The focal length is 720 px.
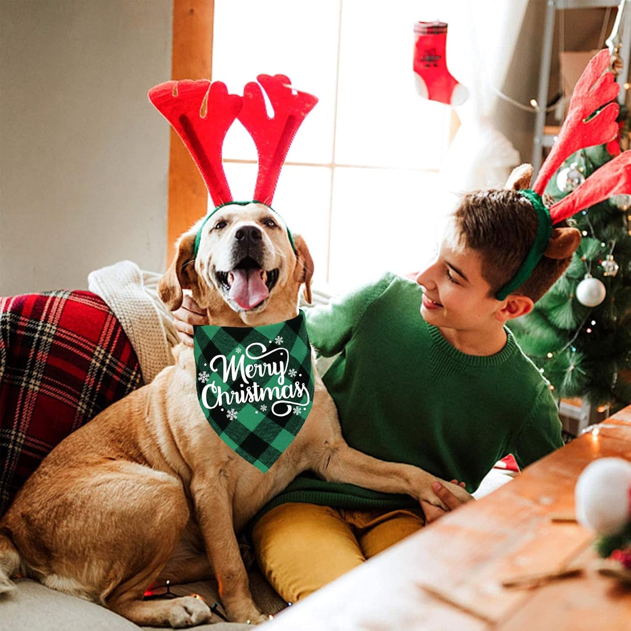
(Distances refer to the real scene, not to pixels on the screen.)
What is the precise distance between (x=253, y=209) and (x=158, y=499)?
551mm

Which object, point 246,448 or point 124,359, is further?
point 124,359

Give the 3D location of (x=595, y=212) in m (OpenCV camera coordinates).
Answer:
(1.01, -0.37, 2.61)

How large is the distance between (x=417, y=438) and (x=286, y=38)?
5.92 feet

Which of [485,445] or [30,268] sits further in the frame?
[30,268]

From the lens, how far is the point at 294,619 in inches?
21.9

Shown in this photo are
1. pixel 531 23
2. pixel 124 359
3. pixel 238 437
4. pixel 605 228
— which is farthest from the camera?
pixel 531 23

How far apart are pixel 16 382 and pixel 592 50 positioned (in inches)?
118

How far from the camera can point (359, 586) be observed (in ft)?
1.95

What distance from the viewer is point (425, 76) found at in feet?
9.14

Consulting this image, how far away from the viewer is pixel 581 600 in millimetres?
589

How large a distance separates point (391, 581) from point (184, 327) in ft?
3.10

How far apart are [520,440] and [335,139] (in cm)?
183

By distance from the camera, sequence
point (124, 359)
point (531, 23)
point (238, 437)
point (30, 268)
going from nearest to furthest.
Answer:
point (238, 437)
point (124, 359)
point (30, 268)
point (531, 23)

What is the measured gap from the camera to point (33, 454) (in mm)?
1517

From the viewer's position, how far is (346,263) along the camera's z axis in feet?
10.4

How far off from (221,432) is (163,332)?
1.47ft

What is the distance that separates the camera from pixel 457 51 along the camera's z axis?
297 centimetres

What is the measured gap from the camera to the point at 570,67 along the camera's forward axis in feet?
10.1

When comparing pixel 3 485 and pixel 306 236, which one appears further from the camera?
pixel 306 236

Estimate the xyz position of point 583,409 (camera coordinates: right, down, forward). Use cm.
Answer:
(111, 39, 299)

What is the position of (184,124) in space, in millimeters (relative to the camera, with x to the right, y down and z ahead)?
(-231, -335, 1267)

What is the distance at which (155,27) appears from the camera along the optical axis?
2.13 meters
